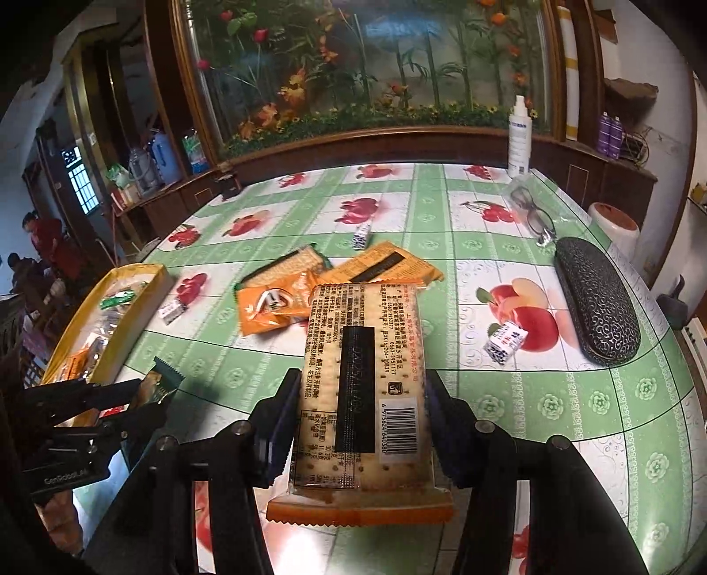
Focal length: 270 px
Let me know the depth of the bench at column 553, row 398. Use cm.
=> Around 15cm
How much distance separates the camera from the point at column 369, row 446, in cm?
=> Around 9cm
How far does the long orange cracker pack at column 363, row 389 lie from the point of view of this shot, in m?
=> Around 0.11m
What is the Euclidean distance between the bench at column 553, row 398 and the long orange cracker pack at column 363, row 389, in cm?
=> Around 15cm
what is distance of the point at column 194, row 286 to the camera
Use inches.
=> Around 13in
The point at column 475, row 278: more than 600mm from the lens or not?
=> Nope
